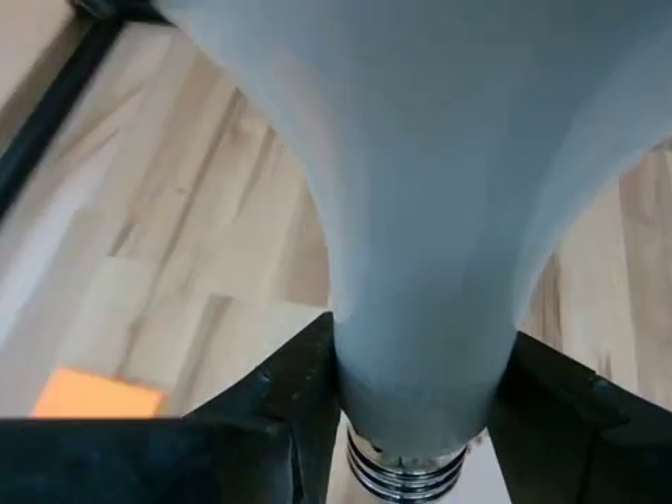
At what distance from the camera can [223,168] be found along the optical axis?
15.17 inches

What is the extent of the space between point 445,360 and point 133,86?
45.0cm

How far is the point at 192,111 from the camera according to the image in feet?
1.368

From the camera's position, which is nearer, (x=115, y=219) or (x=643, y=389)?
(x=643, y=389)

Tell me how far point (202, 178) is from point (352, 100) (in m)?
0.346

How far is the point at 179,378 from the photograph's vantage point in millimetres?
305

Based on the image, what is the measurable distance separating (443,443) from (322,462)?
0.080ft

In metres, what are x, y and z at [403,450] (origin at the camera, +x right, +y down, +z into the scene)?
(0.013, 0.039, 0.088)

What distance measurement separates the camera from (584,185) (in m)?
0.062

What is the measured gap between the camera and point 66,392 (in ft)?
0.979

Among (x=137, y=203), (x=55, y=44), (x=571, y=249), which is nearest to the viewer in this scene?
(x=571, y=249)

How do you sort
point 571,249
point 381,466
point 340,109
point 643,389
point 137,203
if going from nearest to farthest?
point 340,109 < point 381,466 < point 643,389 < point 571,249 < point 137,203

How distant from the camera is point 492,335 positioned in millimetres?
75

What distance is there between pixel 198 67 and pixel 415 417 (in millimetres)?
441

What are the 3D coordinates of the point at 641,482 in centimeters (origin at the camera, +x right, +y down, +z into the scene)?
(3.3, 2.5, 4.7)

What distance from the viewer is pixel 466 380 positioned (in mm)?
79

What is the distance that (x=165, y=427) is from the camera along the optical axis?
0.036 m

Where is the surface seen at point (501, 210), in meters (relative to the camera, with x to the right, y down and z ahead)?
(0.023, -0.006, 0.062)

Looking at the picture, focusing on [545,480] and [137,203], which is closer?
[545,480]

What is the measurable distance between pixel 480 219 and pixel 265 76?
35 millimetres

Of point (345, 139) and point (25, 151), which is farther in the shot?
point (25, 151)

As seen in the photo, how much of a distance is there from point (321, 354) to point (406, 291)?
2.1 centimetres

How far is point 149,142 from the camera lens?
1.318 feet
